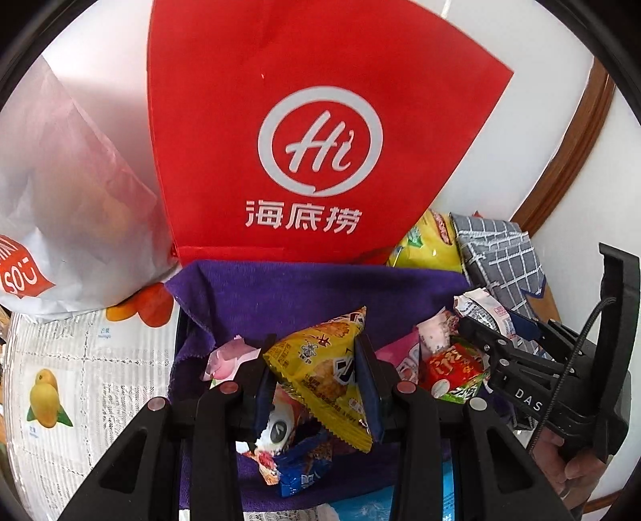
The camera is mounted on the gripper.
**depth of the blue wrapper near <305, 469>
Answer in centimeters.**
11.8

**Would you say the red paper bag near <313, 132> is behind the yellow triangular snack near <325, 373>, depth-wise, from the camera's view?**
yep

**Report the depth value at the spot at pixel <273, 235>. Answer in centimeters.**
20.7

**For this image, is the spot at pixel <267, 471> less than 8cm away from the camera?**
nope

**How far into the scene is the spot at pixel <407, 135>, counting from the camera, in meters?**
0.141

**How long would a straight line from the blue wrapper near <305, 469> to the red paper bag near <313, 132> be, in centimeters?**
21.0

